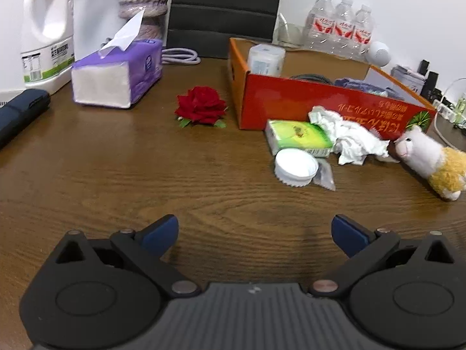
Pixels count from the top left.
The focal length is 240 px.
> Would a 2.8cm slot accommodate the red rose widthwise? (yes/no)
no
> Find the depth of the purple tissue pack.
Estimated at 25.7cm.
